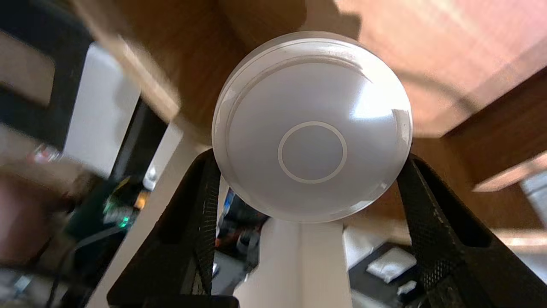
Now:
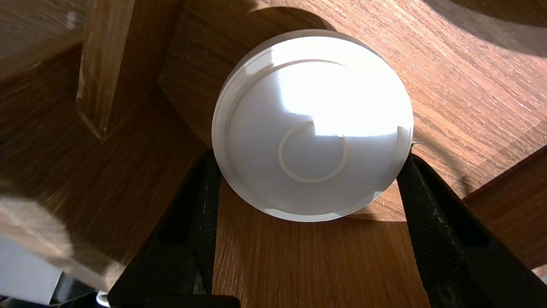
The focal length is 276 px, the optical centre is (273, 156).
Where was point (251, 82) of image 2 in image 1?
moved
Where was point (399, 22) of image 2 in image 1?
out of view
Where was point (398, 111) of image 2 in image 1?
moved
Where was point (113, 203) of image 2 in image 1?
[168, 34]
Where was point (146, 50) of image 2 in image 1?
out of view
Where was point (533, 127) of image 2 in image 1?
out of view
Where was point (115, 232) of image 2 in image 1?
[168, 55]
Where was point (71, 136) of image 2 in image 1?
out of view
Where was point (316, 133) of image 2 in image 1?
moved
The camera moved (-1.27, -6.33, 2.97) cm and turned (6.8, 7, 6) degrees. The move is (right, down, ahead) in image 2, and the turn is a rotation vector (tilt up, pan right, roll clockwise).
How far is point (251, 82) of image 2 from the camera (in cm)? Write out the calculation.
Same point in image 1: it moved, so can't triangulate
Depth by eye ≈ 8.7 cm
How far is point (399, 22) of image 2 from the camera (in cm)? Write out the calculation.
Same point in image 1: out of view, so can't triangulate
Depth by eye ≈ 14.4 cm
